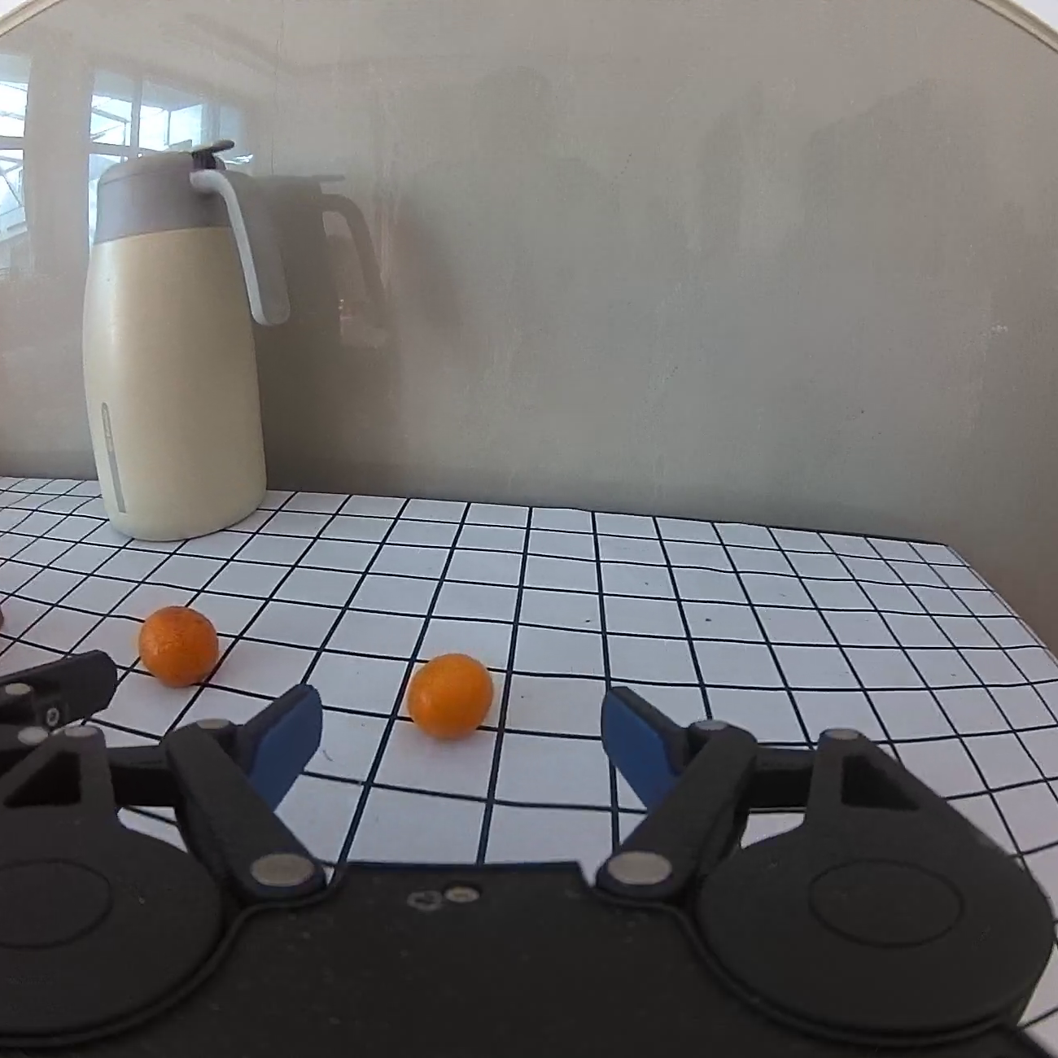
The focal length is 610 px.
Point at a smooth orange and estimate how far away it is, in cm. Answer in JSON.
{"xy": [448, 696], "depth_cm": 23.1}
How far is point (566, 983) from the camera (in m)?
0.042
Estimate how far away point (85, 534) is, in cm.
40.9
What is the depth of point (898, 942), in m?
0.037
